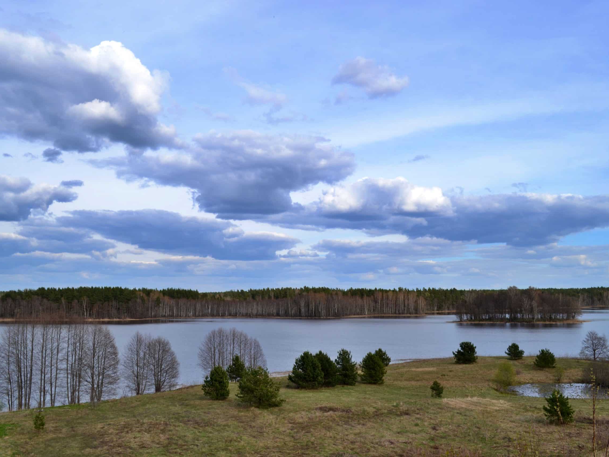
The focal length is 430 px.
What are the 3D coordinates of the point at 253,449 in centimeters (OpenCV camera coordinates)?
(-220, 953, 1857)

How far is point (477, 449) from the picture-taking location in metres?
17.5

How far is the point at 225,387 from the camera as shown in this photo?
2993cm

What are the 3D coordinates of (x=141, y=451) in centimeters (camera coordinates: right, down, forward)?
(-694, 952, 1846)

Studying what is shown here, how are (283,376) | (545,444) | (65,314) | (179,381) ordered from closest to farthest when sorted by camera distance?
(545,444)
(283,376)
(179,381)
(65,314)

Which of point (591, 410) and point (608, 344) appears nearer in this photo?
point (591, 410)

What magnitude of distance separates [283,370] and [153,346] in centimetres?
1787

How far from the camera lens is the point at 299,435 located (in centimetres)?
2089

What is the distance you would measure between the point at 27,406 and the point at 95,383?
935 cm

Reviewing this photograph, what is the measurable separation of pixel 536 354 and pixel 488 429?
55.7 m

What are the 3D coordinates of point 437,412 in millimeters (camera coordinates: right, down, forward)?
(7811, 10779, 25070)

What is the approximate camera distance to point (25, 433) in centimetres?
2255

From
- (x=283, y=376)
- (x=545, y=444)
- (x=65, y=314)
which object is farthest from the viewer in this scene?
(x=65, y=314)

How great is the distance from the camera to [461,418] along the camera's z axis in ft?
76.6

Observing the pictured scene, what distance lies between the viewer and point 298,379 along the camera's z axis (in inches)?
1399

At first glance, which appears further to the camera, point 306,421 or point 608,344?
point 608,344

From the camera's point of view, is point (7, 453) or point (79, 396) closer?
point (7, 453)

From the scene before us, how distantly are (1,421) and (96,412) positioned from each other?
535 cm

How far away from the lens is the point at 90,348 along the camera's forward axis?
5814 centimetres

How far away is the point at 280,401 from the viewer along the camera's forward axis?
89.3ft

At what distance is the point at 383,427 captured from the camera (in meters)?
22.0

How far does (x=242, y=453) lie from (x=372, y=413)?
9.83 m

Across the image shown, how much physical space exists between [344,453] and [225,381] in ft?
47.4
